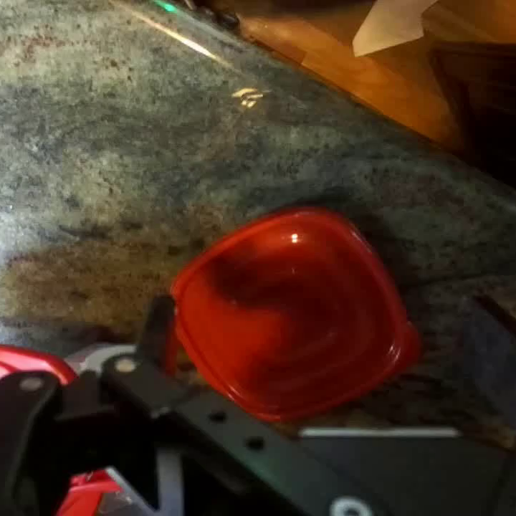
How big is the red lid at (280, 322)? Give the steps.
Physical size ≈ 15.7 cm
Opposite edges: (199, 371), (381, 264)
Size in the image = √((381 − 199)² + (371 − 264)²) = 211 px
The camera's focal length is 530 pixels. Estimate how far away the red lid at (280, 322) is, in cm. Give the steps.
Distance from the camera = focal length × physical size ÷ size in the image = 530 × 15.7 ÷ 211 = 39.4 cm
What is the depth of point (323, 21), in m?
1.179
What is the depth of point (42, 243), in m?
0.415
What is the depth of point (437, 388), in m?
0.417
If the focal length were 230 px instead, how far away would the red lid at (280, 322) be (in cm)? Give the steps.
Distance from the camera = focal length × physical size ÷ size in the image = 230 × 15.7 ÷ 211 = 17.1 cm
